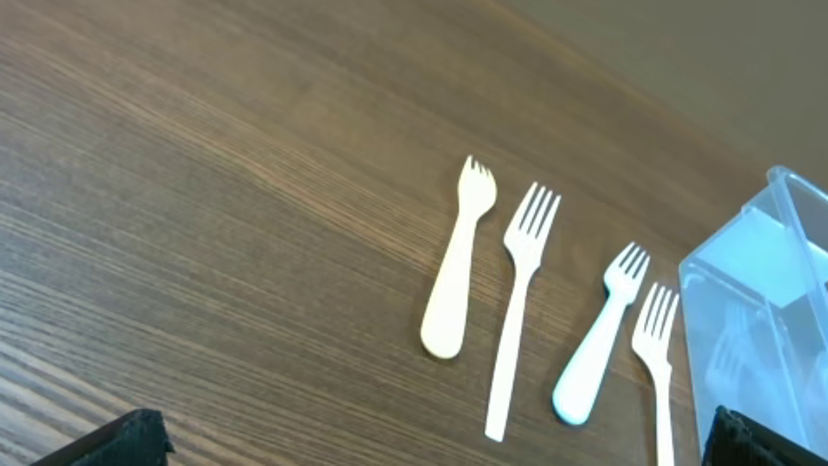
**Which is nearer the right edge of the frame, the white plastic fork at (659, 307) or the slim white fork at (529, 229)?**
the white plastic fork

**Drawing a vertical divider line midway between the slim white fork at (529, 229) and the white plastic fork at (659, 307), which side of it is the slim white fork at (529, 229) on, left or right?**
left

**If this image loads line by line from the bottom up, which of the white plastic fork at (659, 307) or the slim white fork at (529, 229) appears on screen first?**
the white plastic fork

